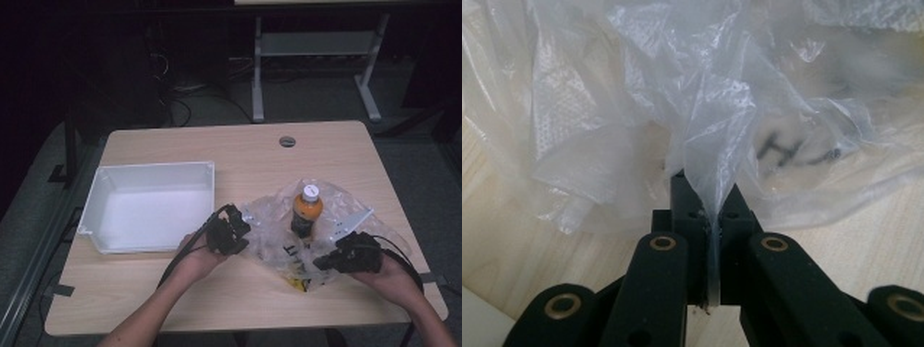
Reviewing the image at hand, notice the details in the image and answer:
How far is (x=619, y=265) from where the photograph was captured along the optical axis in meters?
0.124

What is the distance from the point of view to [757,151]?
0.395 feet

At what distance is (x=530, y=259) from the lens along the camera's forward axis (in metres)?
0.127

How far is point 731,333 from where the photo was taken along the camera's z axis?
12.0 centimetres

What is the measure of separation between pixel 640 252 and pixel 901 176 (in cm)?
11.4

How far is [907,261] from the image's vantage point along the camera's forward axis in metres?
0.124

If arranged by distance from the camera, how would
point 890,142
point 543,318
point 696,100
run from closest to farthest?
point 543,318
point 696,100
point 890,142

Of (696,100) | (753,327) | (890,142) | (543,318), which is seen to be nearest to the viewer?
(543,318)

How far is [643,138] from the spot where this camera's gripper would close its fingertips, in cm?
2.9

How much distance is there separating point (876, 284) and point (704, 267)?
0.081 meters

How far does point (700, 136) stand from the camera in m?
0.096

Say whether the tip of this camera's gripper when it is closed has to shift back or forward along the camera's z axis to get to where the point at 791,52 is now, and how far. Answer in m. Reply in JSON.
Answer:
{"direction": "forward", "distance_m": 0.019}

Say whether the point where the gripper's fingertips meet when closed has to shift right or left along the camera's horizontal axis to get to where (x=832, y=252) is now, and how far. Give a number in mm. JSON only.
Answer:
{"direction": "right", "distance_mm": 52}

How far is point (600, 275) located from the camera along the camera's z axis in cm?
12.6

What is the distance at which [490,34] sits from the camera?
12.4cm

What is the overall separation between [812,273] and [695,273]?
2.9 centimetres

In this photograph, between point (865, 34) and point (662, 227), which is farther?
point (865, 34)

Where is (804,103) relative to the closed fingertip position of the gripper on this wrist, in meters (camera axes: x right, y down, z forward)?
(0.040, -0.034, 0.007)

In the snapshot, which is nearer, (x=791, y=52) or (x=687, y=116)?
(x=687, y=116)

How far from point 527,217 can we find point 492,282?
0.030m

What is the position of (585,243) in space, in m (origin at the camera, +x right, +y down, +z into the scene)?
(-0.045, 0.029, 0.127)

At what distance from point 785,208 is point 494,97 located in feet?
0.410

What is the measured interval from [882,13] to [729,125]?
9.0 cm

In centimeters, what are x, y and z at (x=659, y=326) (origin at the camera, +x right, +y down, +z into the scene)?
(-0.5, 2.4, 4.9)

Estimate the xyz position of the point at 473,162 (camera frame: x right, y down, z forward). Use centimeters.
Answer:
(-10.0, -0.5, 13.6)

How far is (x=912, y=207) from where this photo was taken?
0.128 metres
